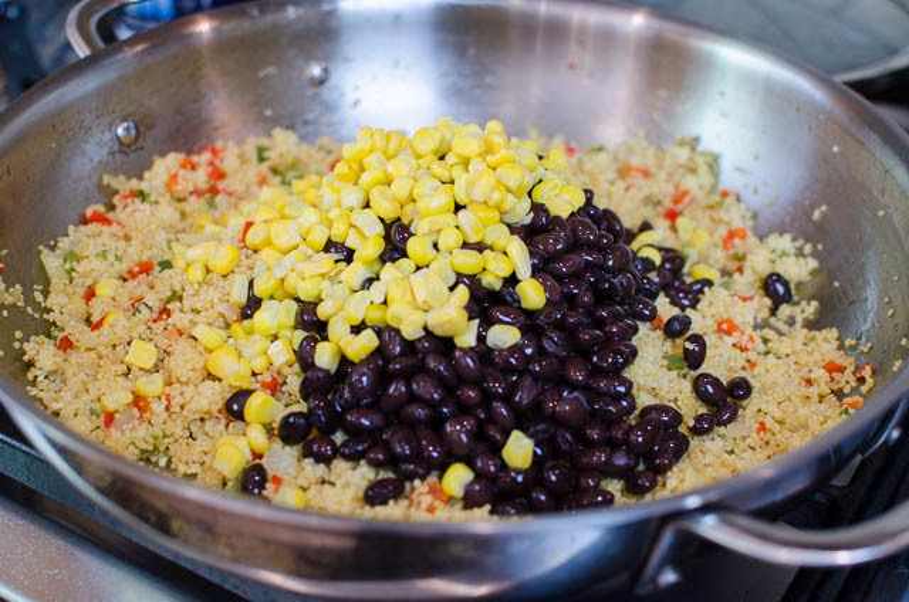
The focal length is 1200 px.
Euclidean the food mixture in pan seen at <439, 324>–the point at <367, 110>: 6 inches
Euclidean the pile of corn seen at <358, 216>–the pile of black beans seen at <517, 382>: 3 inches
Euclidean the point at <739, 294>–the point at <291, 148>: 7 inches
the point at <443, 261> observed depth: 14 inches
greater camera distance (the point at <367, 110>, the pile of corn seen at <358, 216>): the point at <367, 110>
